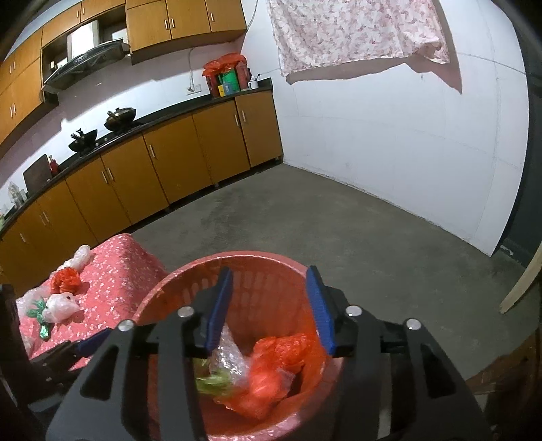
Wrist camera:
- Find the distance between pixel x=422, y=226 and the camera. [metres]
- approximately 0.934 m
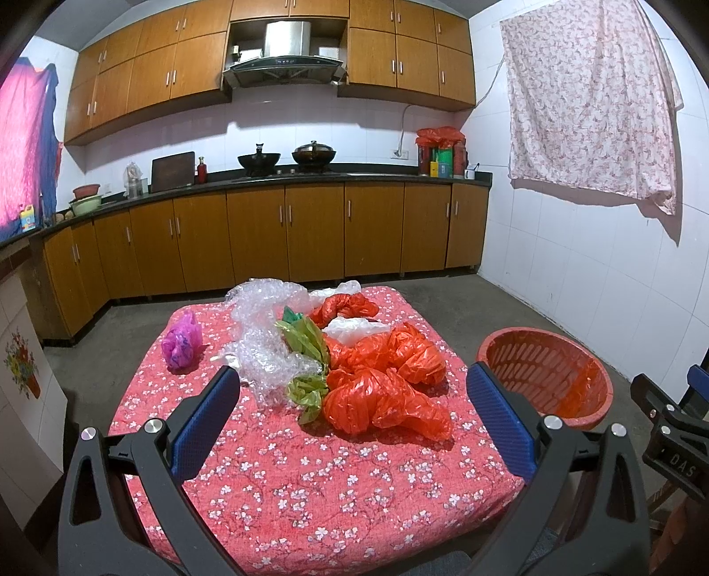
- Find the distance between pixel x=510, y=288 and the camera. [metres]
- approximately 1.809 m
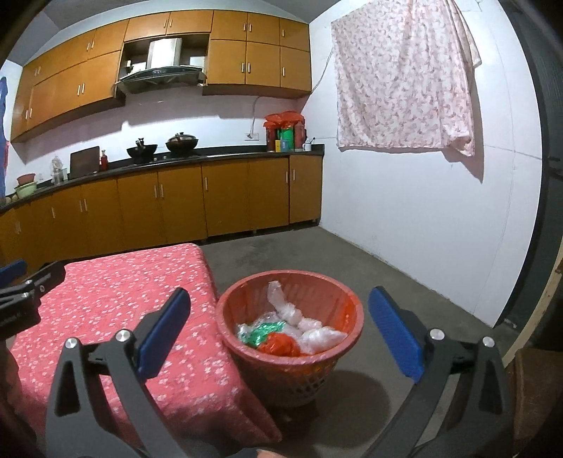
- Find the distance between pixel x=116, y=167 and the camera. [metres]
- approximately 1.673 m
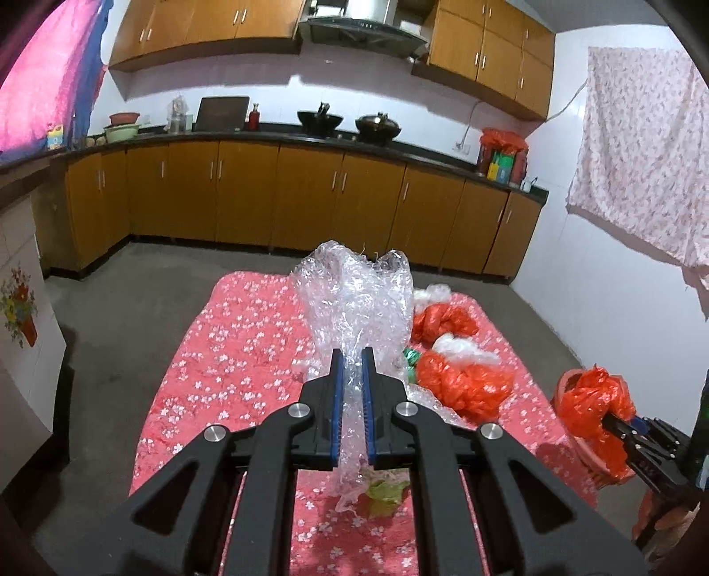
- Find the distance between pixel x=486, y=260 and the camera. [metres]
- approximately 1.894 m
